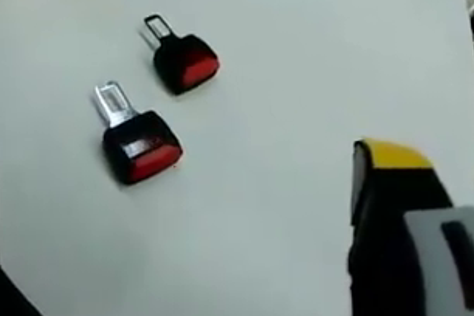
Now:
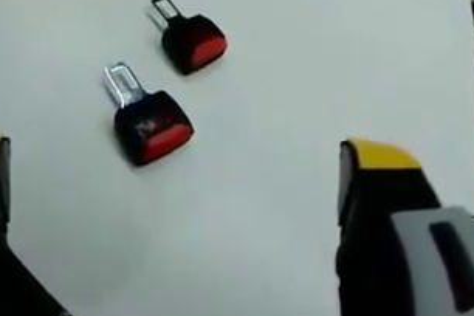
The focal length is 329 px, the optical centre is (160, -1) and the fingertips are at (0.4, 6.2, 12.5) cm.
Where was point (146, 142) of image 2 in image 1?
[134, 161]
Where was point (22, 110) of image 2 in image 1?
[15, 122]
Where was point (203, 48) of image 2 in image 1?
[195, 69]
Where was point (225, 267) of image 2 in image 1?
[216, 285]
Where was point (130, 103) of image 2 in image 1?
[120, 122]
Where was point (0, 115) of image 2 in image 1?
out of view
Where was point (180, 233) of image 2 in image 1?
[169, 251]
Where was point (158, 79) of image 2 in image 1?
[149, 98]
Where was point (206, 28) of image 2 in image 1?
[199, 48]
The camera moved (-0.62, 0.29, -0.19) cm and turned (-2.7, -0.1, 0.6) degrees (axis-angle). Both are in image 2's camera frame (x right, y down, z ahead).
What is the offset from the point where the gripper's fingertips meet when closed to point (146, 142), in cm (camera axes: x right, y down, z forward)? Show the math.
Match in image 1: (134, 161)
Lens distortion: too large to triangulate
Estimated depth ≈ 22.5 cm
Right of the camera ≈ -1.0 cm
Down from the camera ≈ 10.5 cm
From the fingertips = (right, down, depth) - fingertips = (-1.0, 10.5, 22.5) - (0.4, 6.2, 12.5) = (-1.4, 4.3, 10.0) cm
Between the fingers? no
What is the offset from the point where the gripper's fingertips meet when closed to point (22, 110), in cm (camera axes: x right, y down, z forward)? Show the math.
Match in image 1: (15, 122)
Lens distortion: too large to triangulate
Estimated depth ≈ 23.9 cm
Right of the camera ≈ -11.2 cm
Down from the camera ≈ 9.0 cm
From the fingertips = (right, down, depth) - fingertips = (-11.2, 9.0, 23.9) - (0.4, 6.2, 12.5) = (-11.6, 2.8, 11.4) cm
Between the fingers? no
